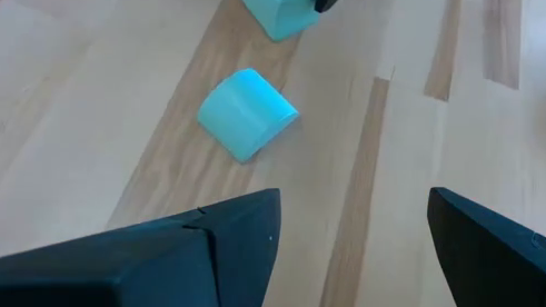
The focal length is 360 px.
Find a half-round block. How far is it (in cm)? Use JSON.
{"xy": [246, 114], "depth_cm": 15.7}
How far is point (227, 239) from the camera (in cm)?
7.0
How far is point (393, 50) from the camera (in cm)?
20.8
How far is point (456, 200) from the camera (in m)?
0.094
